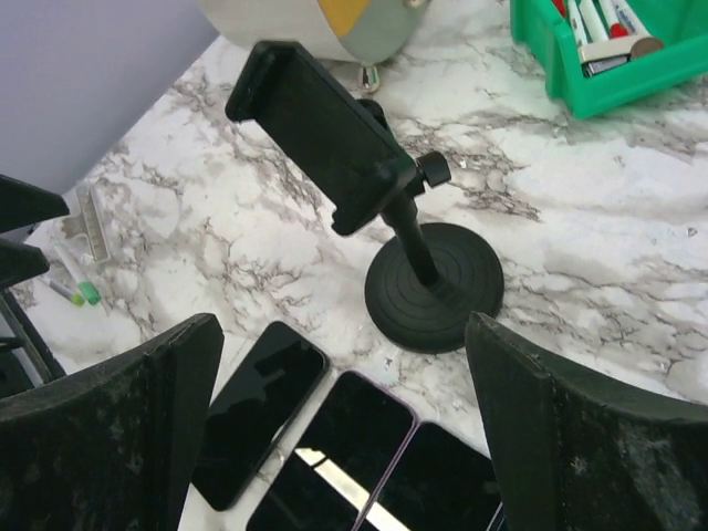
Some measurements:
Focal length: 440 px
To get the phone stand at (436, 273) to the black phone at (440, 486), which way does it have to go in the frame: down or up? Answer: Down.
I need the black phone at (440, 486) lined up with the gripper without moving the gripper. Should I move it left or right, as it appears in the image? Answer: Left.
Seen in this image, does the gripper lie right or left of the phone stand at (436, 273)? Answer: Left.
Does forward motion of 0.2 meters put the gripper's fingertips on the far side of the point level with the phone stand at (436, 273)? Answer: Yep.
